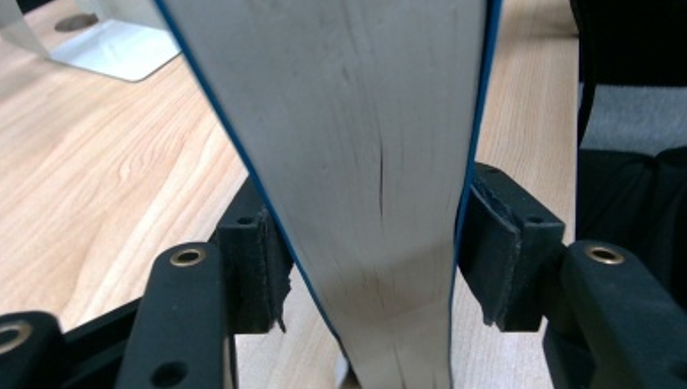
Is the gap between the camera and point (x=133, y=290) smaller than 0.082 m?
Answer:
No
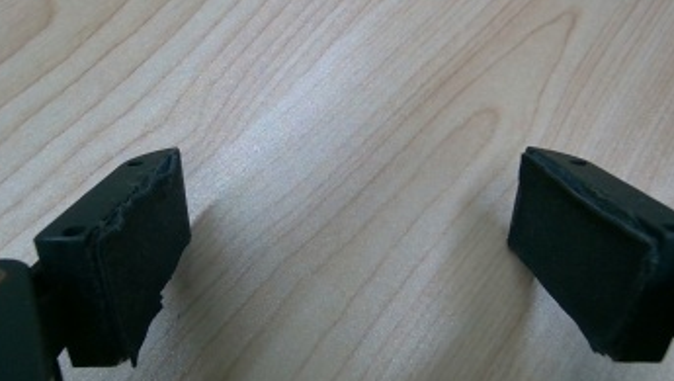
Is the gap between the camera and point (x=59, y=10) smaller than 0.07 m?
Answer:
No
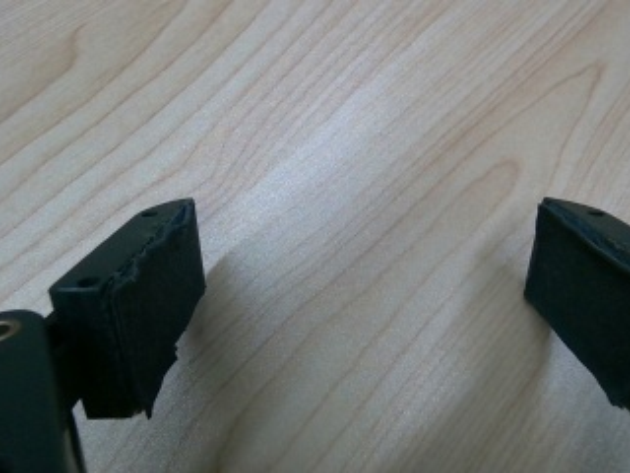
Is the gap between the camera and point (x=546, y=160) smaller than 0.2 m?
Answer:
Yes
